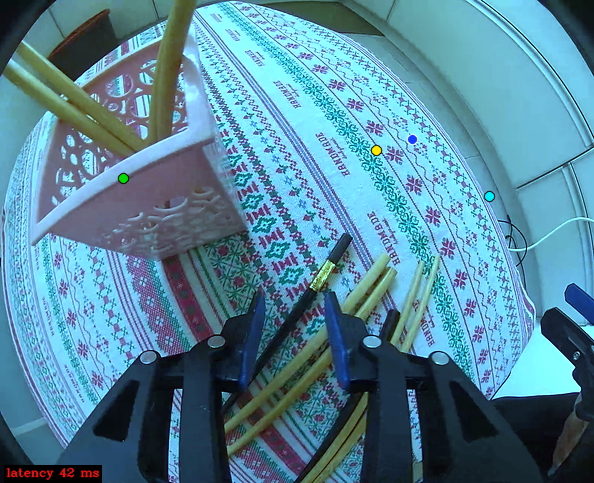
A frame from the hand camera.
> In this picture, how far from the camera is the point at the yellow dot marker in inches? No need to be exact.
approx. 6 inches
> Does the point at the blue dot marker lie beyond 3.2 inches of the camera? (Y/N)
Y
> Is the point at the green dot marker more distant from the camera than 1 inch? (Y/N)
Y
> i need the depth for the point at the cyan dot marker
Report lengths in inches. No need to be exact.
approx. 19 inches
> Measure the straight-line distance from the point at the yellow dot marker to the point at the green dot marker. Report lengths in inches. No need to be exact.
approx. 7 inches
